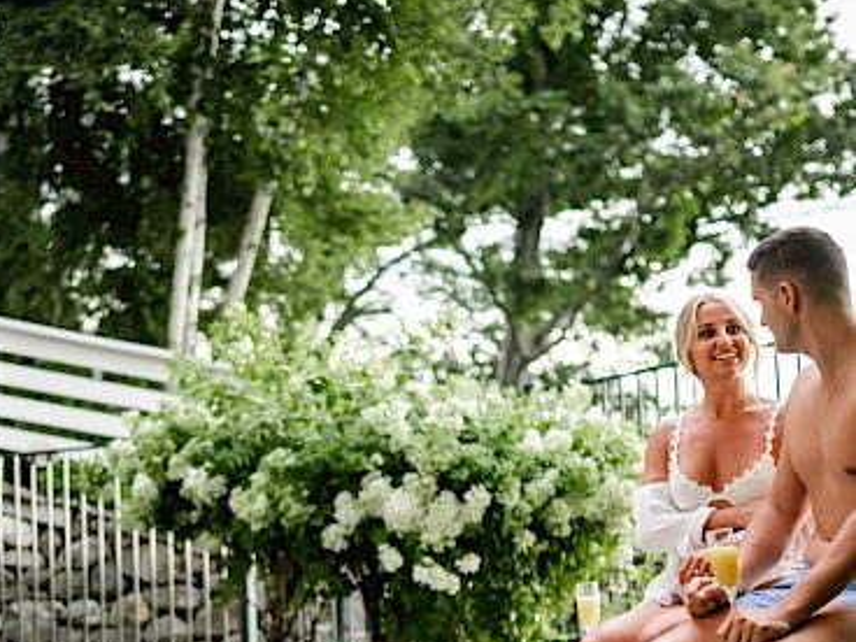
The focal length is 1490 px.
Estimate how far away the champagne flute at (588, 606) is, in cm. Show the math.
Endpoints: (587, 581), (590, 634)
Physical span ≈ 20.0 cm
Span in pixels = √((590 − 587)² + (634 − 581)²) = 53 px
Depth = focal length × physical span / span in pixels = 1490 × 20.0 / 53 = 562.3 cm
